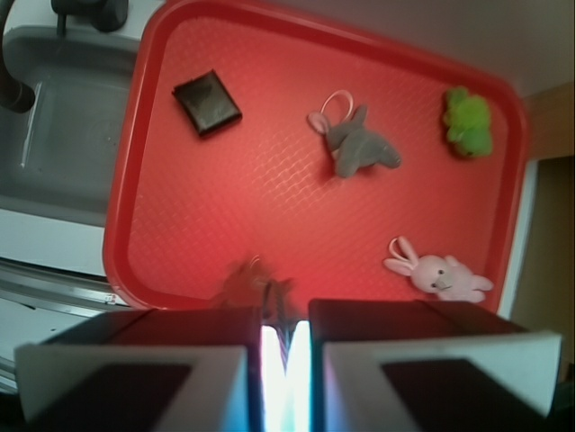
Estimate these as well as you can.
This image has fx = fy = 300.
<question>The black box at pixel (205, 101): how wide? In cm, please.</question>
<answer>The real width of the black box at pixel (205, 101) is roughly 4.1 cm.</answer>
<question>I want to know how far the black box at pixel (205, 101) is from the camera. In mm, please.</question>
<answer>The depth of the black box at pixel (205, 101) is 254 mm.</answer>
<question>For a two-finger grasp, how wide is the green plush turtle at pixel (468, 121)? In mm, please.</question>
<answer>Side to side, the width of the green plush turtle at pixel (468, 121) is about 48 mm.</answer>
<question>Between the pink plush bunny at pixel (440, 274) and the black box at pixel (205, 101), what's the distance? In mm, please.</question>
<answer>The distance separating the pink plush bunny at pixel (440, 274) and the black box at pixel (205, 101) is roughly 277 mm.</answer>
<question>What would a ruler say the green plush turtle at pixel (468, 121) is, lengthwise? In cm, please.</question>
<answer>Tip to tip, the green plush turtle at pixel (468, 121) measures about 7.3 cm.</answer>
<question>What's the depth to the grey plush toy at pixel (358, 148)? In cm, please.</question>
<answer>The depth of the grey plush toy at pixel (358, 148) is 24.7 cm.</answer>
